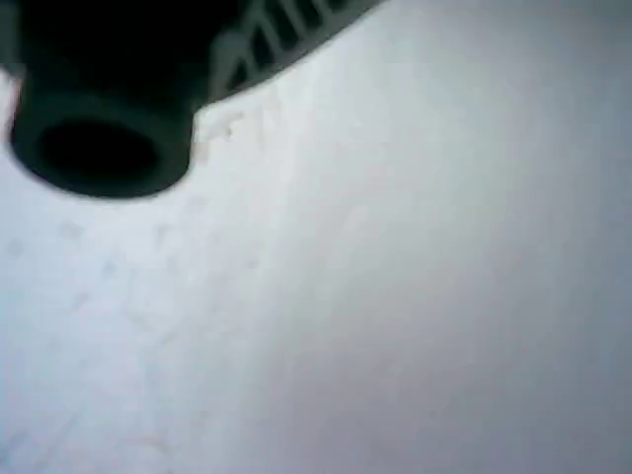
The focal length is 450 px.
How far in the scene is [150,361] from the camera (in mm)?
237

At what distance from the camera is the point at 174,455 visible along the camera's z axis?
237mm

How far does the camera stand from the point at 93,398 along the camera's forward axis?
0.763ft

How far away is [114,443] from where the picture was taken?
0.765ft

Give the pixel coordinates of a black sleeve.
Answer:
[100,142]

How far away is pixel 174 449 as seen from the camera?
237mm

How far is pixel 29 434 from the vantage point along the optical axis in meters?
0.229

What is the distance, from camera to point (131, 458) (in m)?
0.234

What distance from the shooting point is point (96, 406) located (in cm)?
23.3
